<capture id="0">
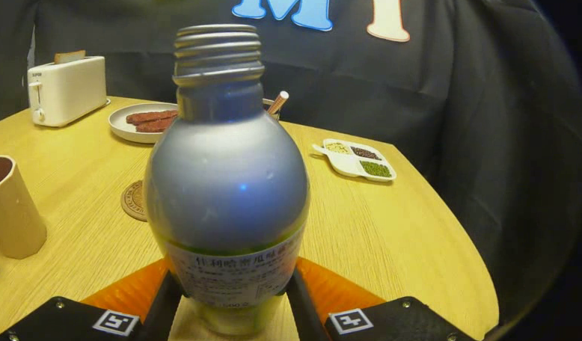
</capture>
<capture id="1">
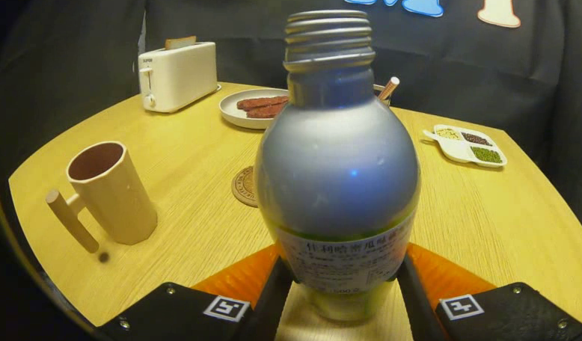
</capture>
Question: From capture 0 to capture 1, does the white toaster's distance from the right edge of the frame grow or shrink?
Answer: shrink

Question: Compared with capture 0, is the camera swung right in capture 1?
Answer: no

